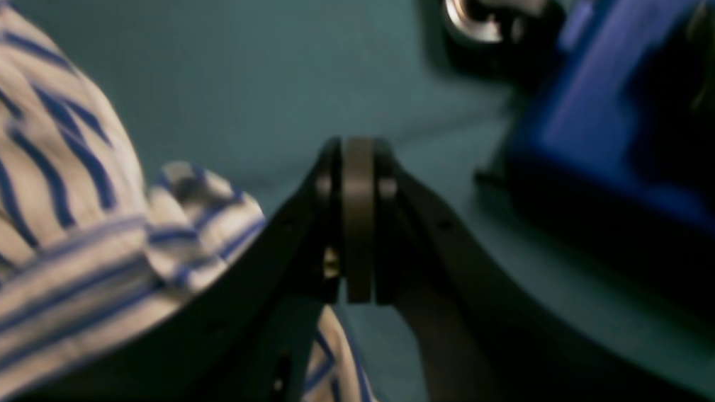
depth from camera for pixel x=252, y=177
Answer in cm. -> approx. 16.8 cm
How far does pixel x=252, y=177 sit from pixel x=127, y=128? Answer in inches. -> approx. 2.3 in
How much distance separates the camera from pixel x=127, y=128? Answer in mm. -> approx. 169 mm
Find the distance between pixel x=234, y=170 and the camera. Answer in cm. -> approx. 16.8 cm
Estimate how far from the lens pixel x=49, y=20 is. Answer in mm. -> approx. 169 mm
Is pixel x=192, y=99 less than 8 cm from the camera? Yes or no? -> no
